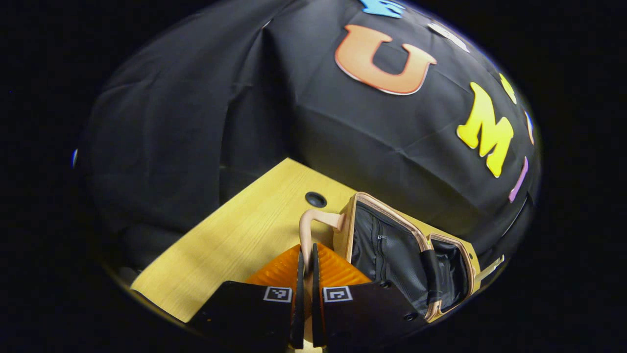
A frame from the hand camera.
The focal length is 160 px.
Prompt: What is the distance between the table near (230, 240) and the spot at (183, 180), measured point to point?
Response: 325 mm or so.

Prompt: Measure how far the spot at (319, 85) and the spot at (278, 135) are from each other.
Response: It's about 187 mm.

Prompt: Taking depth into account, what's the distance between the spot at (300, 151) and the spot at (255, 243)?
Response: Around 300 mm.

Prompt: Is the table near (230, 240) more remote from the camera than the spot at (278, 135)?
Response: no

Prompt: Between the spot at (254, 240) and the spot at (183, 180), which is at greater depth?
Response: It's the spot at (183, 180).

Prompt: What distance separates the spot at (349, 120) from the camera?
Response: Somewhere near 346 mm.

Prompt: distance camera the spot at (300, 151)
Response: Estimated at 407 mm.

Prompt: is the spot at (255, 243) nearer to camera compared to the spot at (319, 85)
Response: yes

